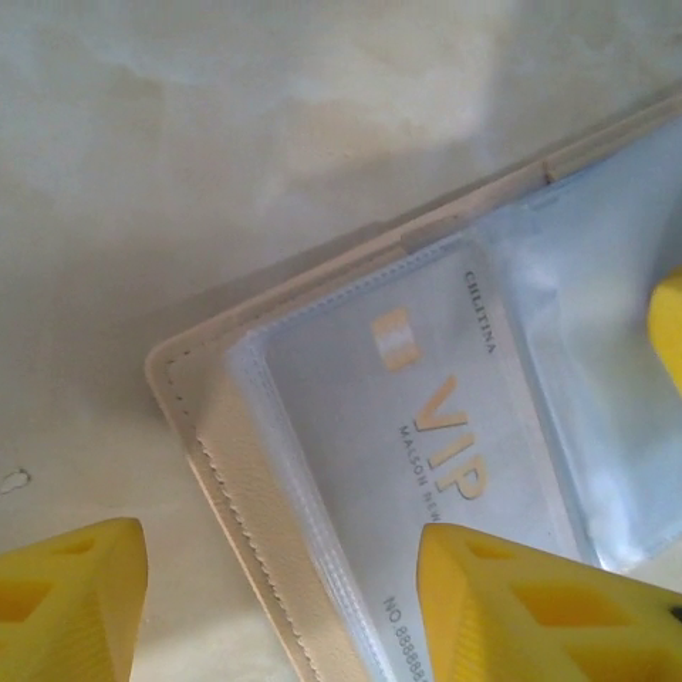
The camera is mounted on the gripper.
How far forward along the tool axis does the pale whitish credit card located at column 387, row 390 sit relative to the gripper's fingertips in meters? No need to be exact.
0.03

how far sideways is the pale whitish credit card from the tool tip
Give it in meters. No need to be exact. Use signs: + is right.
0.02

